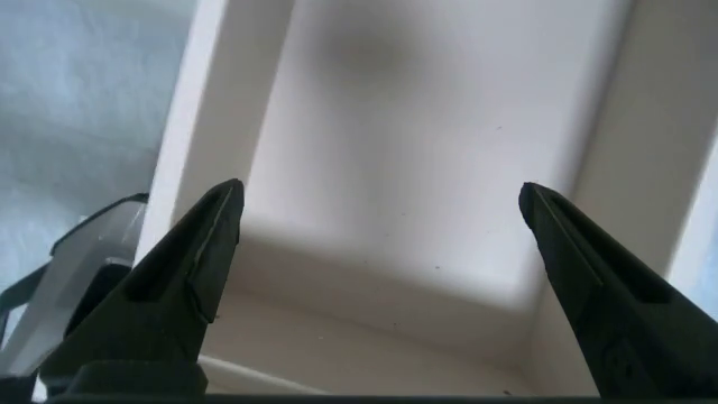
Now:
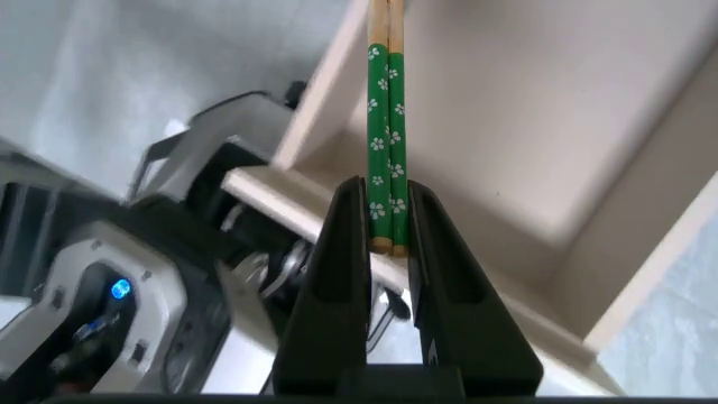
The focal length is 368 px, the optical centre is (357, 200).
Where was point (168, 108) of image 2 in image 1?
[35, 231]
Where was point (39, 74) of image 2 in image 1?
out of view
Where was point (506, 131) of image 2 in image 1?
[425, 192]
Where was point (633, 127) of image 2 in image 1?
[559, 158]
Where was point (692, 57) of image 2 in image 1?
[594, 74]
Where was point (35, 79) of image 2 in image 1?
out of view
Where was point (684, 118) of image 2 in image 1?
[614, 143]
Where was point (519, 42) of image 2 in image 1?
[412, 89]
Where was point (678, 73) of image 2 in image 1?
[585, 93]
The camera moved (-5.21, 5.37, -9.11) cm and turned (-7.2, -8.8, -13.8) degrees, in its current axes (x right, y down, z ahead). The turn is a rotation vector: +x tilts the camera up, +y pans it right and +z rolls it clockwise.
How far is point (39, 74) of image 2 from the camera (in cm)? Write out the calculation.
In image 1: out of view, so can't triangulate
Depth: about 100.4 cm
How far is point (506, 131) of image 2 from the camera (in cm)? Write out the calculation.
In image 1: (425, 192)
Lens distortion: small
Corrected for the turn = (425, 192) rotated by (7.2, 8.8, 13.8) degrees = (492, 169)
Disparity in y = 169 - 131 = 38 px
Pixels from centre = 169 - 200 = -31 px
Depth = (focal length * move down - pixels from centre * move ahead) / disparity = (368 * 5.37 - (-31) * (-9.11)) / 38 = (1976.16 - 282.41) / 38 = 1693.75 / 38 = 44.6 cm
